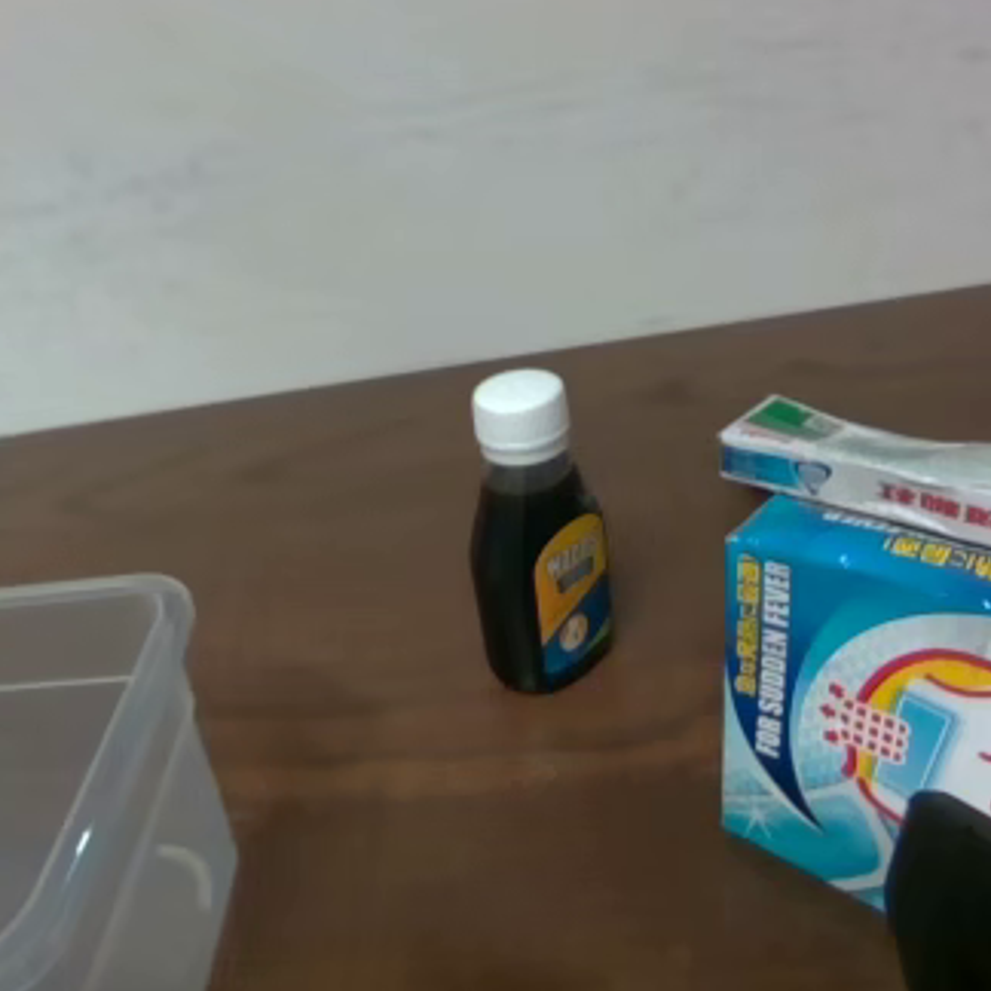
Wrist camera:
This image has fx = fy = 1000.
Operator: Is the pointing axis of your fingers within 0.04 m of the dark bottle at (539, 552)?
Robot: no
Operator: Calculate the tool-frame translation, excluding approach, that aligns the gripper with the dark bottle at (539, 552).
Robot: right by 4.5 cm, down by 7.8 cm
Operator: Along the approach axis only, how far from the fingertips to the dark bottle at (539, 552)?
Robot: roughly 21.8 cm
